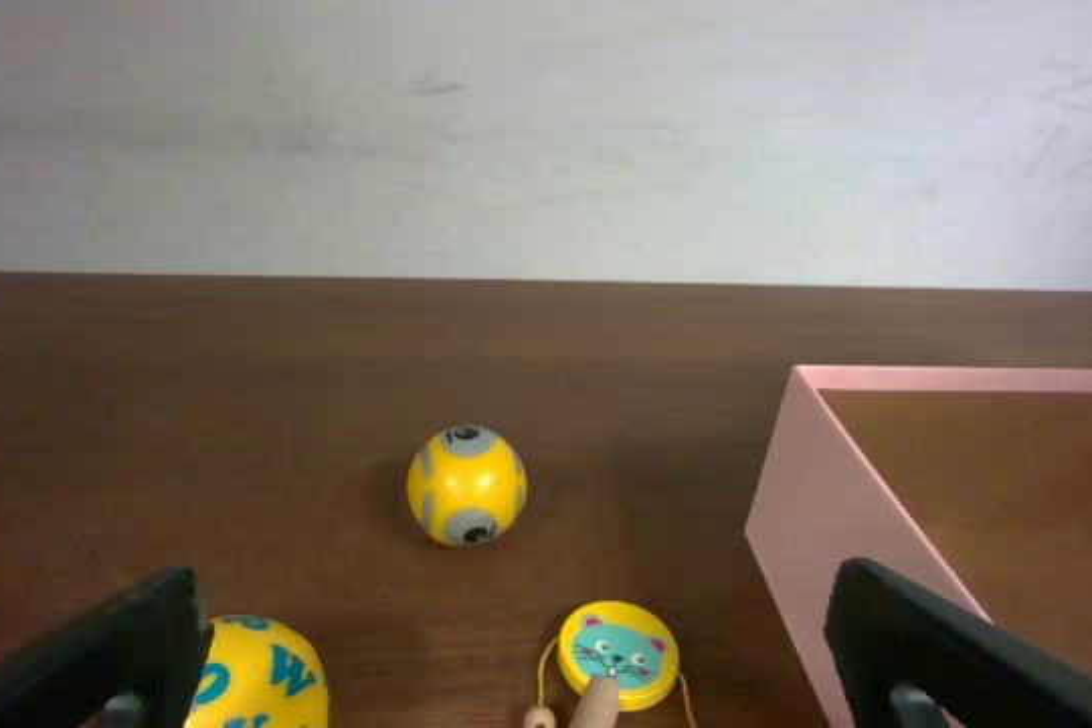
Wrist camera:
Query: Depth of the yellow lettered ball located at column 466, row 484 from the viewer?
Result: 30.5 centimetres from the camera.
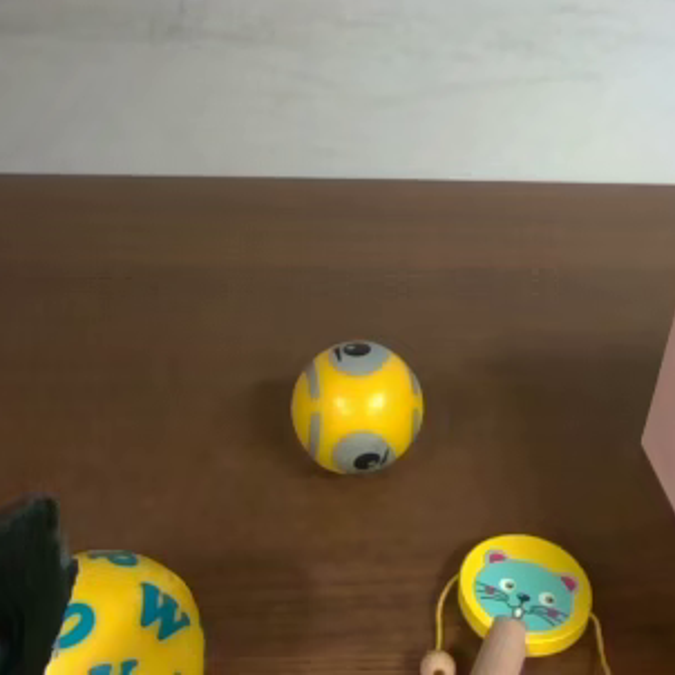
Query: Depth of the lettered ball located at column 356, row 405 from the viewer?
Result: 30.5 centimetres from the camera.
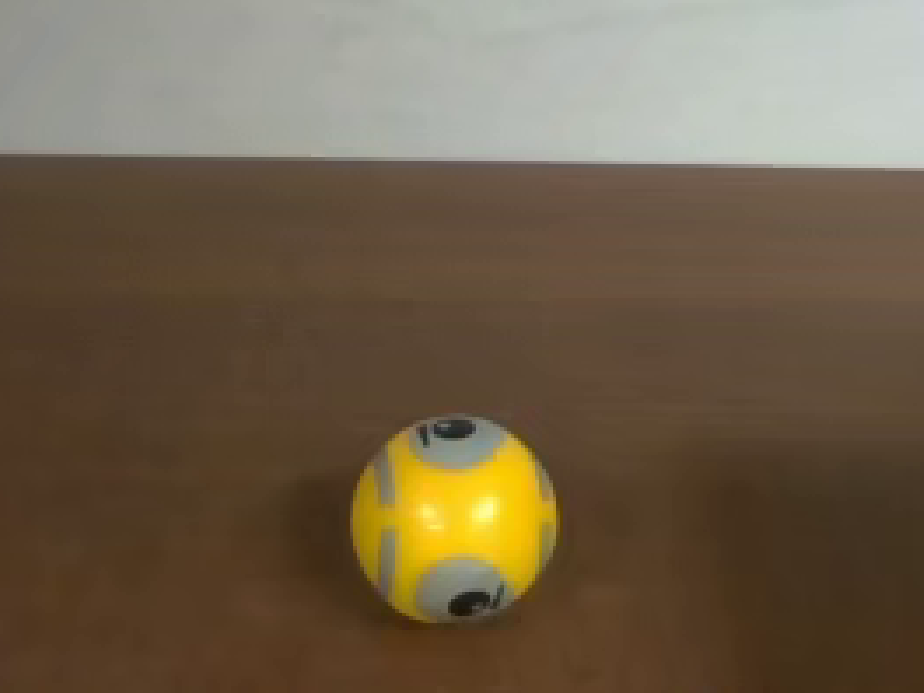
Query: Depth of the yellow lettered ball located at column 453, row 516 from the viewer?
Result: 30.5 centimetres from the camera.
